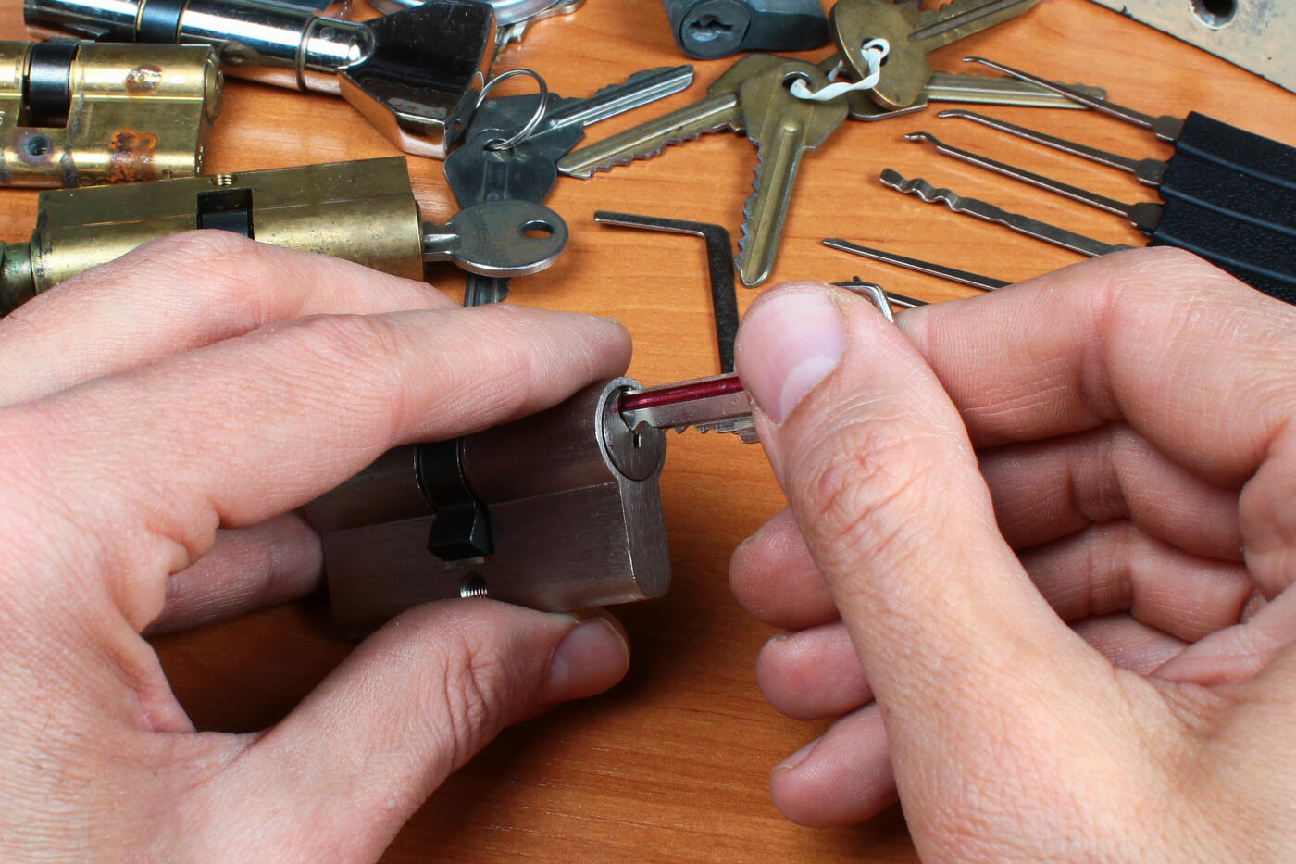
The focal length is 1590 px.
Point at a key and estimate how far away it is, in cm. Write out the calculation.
Location: (713, 392)
Endpoints: (632, 431), (907, 298)
Apparent size = √((907 - 632)² + (431 - 298)²) = 305 px
True size ≈ 4.6 cm
Distance = focal length × true size / apparent size = 1590 × 4.6 / 305 = 24.0 cm
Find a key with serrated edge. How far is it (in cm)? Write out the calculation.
Location: (673, 122)
Endpoints: (567, 174), (784, 60)
Apparent size = √((784 - 567)² + (174 - 60)²) = 245 px
True size ≈ 5.2 cm
Distance = focal length × true size / apparent size = 1590 × 5.2 / 245 = 33.7 cm
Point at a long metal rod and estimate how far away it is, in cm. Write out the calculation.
Location: (998, 216)
Endpoints: (881, 177), (1133, 246)
Apparent size = √((1133 - 881)² + (246 - 177)²) = 261 px
True size ≈ 5.3 cm
Distance = focal length × true size / apparent size = 1590 × 5.3 / 261 = 32.3 cm
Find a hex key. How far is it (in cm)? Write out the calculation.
Location: (713, 266)
Endpoints: (632, 213), (732, 369)
Apparent size = √((732 - 632)² + (369 - 213)²) = 185 px
True size ≈ 3.6 cm
Distance = focal length × true size / apparent size = 1590 × 3.6 / 185 = 30.9 cm
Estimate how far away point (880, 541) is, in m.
0.204
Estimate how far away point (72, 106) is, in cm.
32.2
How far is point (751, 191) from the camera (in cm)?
32.7
